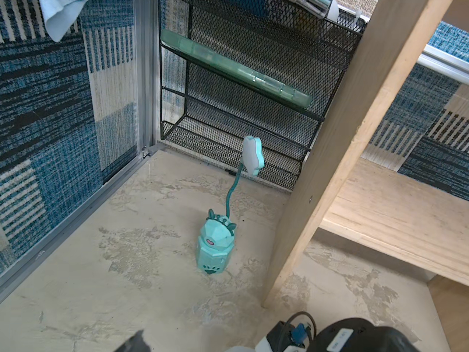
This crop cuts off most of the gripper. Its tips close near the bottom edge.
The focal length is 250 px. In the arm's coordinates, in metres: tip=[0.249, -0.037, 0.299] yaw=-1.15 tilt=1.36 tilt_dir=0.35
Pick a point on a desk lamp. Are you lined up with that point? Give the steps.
Desk lamp: pixel (216, 246)
Where the gripper would land if it went straight down: below the picture
Offset right in the picture ~ -0.021 m
Offset up in the picture ~ 0.228 m
Picture right, in the arm's axes = (cos(yaw), sin(yaw)) = (cos(-1.15), sin(-1.15)) = (0.408, -0.913)
Picture up, in the arm's axes = (-sin(yaw), cos(yaw)) = (0.913, 0.408)
Move = offset right * picture right + offset up * picture up = -0.021 * (0.408, -0.913) + 0.228 * (0.913, 0.408) = (0.200, 0.112) m
New position = tip + move = (0.249, -0.037) + (0.200, 0.112) = (0.449, 0.075) m
Distance to move = sqrt(0.200**2 + 0.112**2) = 0.229 m
Lined up (within 0.02 m)? 0.229 >= 0.02, so no
